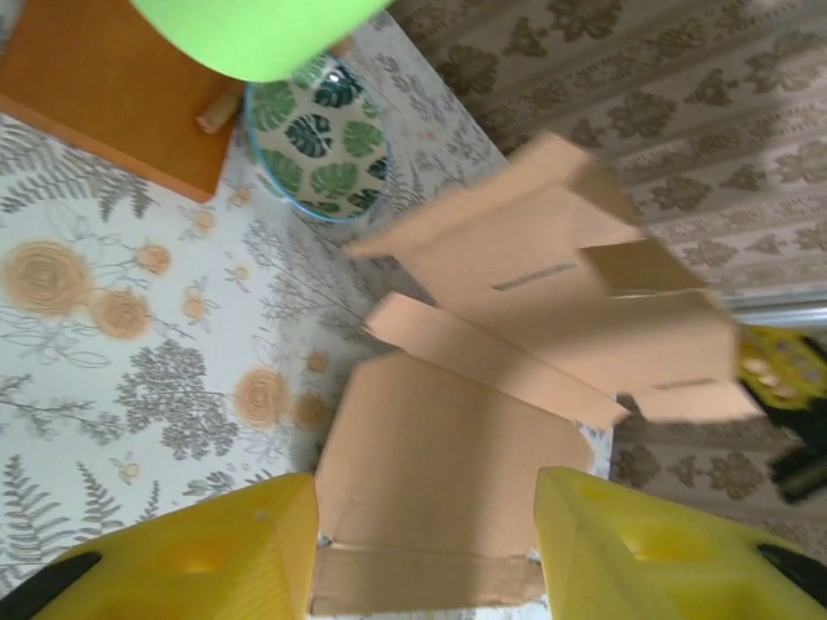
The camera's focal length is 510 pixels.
Q: how far are the fingertips from the wooden board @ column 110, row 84? A rough figure will do.
31 cm
Q: how far are the fingertips from the leaf-patterned bowl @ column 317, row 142? A rough figure will do.
36 cm
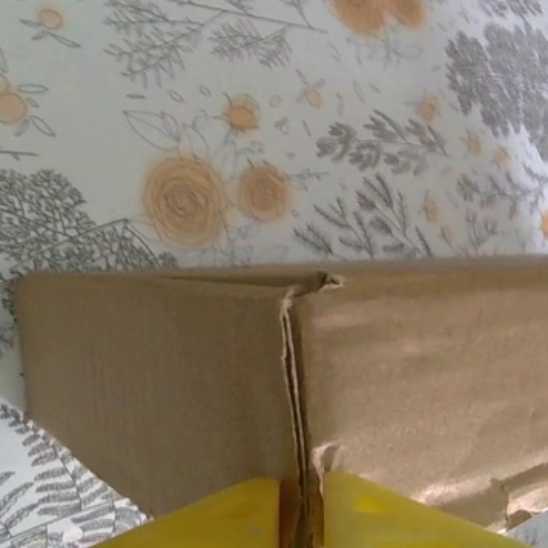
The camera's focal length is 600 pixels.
Q: how far are the fingertips from the paper box @ column 487, row 364? A rough figure will do.
6 cm
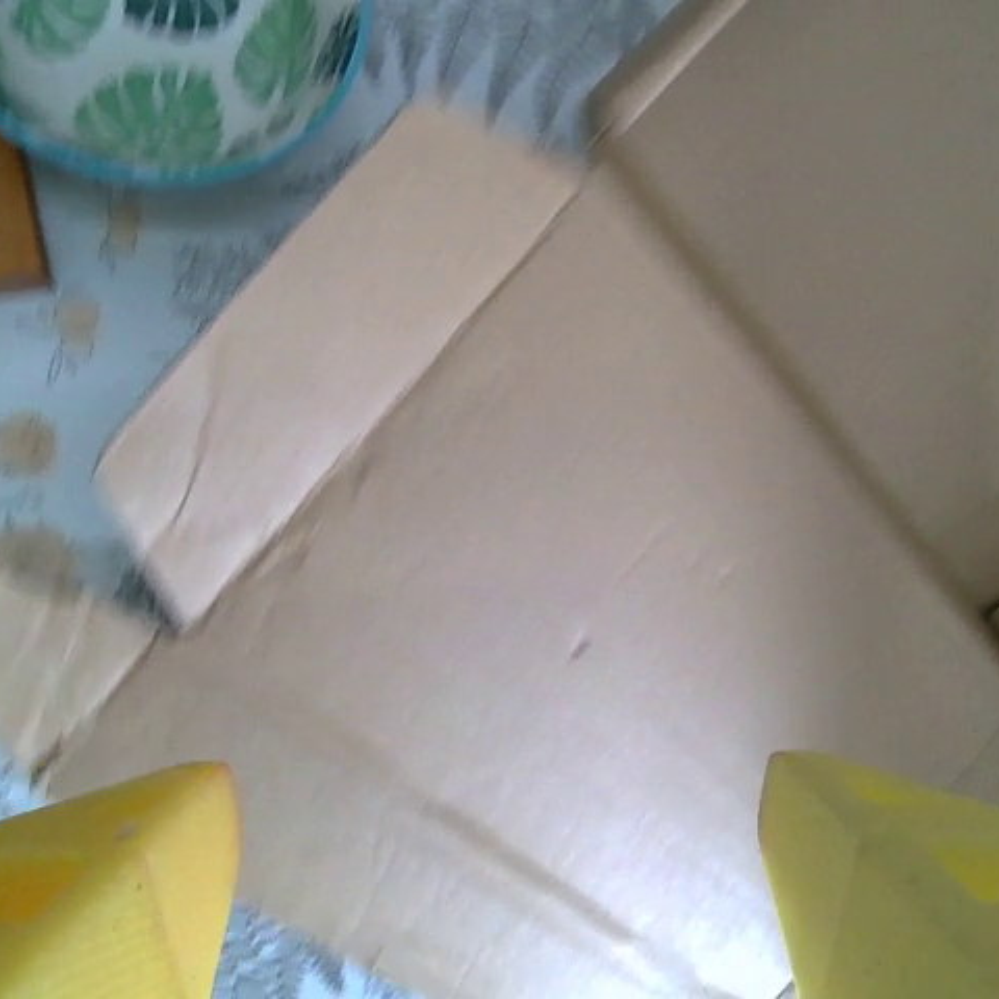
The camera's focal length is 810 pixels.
Q: how far are the fingertips from the leaf-patterned bowl @ column 136, row 73? A rough figure will do.
26 cm
